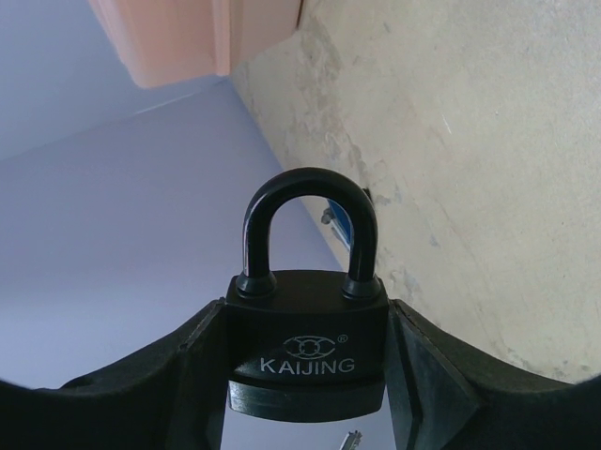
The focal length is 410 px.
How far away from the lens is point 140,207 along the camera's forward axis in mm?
805

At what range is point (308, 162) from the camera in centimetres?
69.8

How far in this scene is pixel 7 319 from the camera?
2.351 ft

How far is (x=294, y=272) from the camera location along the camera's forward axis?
14.7 centimetres

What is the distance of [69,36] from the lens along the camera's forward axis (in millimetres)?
620

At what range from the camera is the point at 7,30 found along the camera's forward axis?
56.8cm

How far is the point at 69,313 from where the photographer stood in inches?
28.78

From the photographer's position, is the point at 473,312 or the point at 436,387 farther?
the point at 473,312

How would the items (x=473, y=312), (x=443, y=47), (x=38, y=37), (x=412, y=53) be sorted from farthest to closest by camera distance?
(x=38, y=37) → (x=473, y=312) → (x=412, y=53) → (x=443, y=47)

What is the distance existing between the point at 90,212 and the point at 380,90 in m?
0.62

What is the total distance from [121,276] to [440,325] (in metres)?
0.57

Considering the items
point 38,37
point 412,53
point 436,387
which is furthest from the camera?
point 38,37

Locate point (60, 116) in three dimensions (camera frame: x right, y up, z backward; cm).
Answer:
(-44.2, 20.0, -76.4)

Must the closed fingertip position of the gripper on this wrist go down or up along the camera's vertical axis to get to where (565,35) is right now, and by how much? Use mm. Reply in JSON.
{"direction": "up", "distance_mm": 142}

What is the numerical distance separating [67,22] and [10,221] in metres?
0.39

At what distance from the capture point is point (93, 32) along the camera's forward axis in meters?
0.64

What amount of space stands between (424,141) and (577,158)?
5.98 inches

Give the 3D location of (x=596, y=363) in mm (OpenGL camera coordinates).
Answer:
(249, -116, -328)

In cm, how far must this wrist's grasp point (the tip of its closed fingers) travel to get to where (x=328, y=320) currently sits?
2.0

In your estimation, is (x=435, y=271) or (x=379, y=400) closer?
(x=379, y=400)

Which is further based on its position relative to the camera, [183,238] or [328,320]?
[183,238]

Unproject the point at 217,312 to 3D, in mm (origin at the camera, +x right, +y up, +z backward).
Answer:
(-25, -26, -122)

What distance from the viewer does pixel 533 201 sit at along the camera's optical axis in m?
0.31

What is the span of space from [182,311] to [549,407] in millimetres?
766

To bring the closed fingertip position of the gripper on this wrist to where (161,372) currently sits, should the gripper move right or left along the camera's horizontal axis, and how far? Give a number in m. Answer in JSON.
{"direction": "left", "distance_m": 0.029}

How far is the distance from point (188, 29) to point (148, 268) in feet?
1.59

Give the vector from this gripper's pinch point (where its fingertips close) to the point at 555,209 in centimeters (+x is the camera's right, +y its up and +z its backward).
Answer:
(18.9, 4.0, -15.2)
